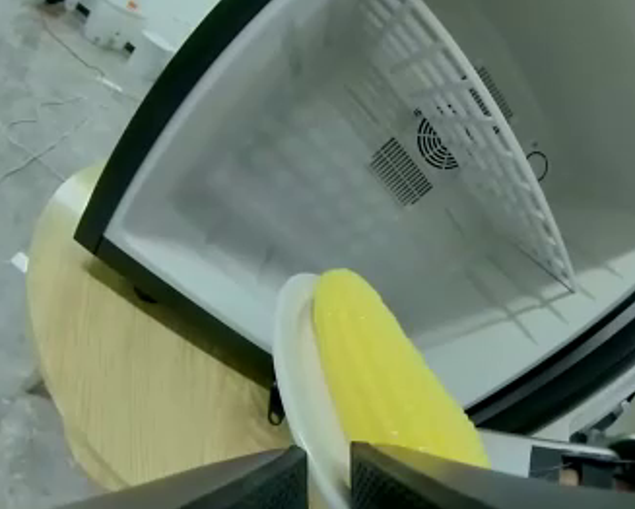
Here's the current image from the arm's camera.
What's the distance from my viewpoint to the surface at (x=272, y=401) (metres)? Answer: 0.243 m.
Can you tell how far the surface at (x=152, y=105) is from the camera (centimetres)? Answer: 15.6 cm.
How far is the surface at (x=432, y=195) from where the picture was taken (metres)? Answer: 0.397 m.
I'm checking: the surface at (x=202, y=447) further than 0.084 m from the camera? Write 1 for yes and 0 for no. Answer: 1
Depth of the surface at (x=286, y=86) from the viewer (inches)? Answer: 13.1 in.
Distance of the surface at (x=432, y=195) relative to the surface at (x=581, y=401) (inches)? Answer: 12.4 in.
